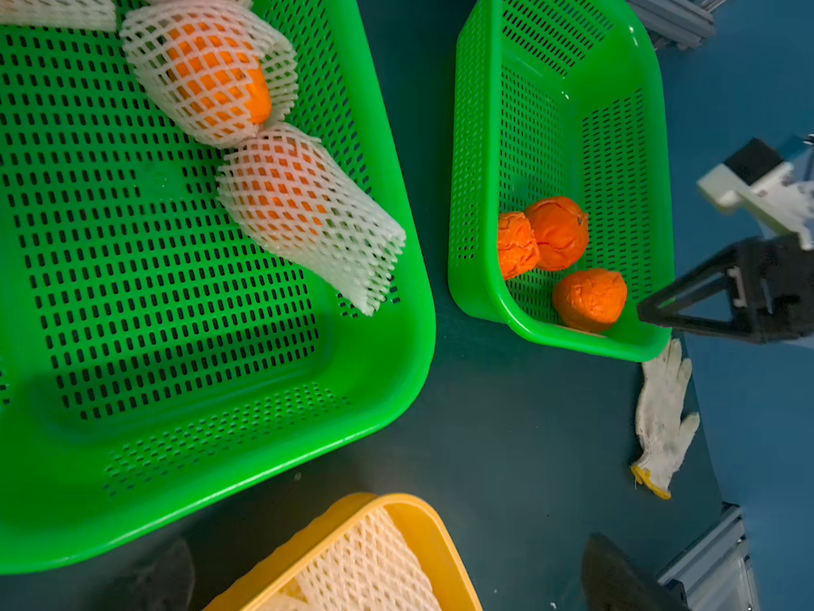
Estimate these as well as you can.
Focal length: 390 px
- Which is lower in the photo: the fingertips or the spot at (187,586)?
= the spot at (187,586)
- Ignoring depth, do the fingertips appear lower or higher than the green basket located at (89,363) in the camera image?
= lower
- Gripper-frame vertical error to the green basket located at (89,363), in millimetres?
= down: 44
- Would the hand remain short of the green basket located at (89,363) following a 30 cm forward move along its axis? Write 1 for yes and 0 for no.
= 0
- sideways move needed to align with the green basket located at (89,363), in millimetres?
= left: 182
